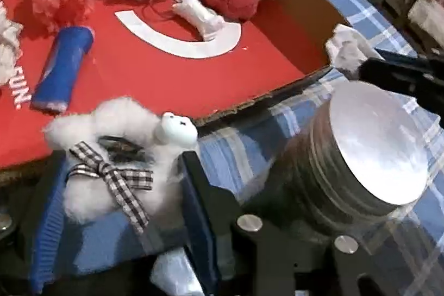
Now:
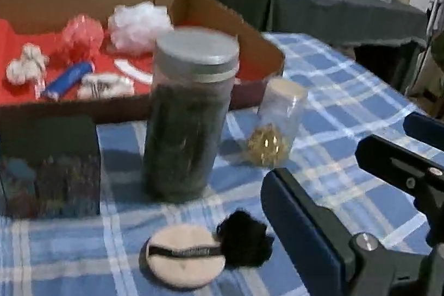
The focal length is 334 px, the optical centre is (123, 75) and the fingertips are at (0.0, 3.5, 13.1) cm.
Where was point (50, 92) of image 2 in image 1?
[43, 99]
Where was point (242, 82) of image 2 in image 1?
[304, 73]
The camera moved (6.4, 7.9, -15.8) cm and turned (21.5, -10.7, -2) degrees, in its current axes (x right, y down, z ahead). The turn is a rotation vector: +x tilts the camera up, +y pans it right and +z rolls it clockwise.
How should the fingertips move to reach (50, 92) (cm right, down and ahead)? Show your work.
Match in image 1: (43, 99)
Lens distortion: small
Corrected for the turn = (43, 99) rotated by (-21.5, 10.7, 2) degrees = (100, 231)
Disparity in y = 231 - 92 = 139 px
Pixels from centre = 231 - 75 = 156 px
Depth = (focal length × move down - pixels from centre × move ahead) / disparity = (334 × 7.9 - 156 × (-15.8)) / 139 = (2638.6 - (-2464.8)) / 139 = 5103.4 / 139 = 36.7 cm
Right of the camera = (x - centre x) × depth / focal length = (50 - 123) × 36.7 / 334 = -8.0 cm
Down from the camera = (y - centre y) × depth / focal length = (92 - 75) × 36.7 / 334 = 1.9 cm
From the fingertips = (right, down, depth) - fingertips = (-8.0, 1.9, 36.7) - (0.0, 3.5, 13.1) = (-8.0, -1.6, 23.6) cm
Between the fingers? no
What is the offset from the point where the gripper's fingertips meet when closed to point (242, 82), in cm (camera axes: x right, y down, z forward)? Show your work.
Match in image 1: (304, 73)
Lens distortion: too large to triangulate
Estimated depth ≈ 35.0 cm
Right of the camera ≈ 13.1 cm
Down from the camera ≈ 0.8 cm
From the fingertips = (right, down, depth) - fingertips = (13.1, 0.8, 35.0) - (0.0, 3.5, 13.1) = (13.1, -2.7, 21.9) cm
Between the fingers? no
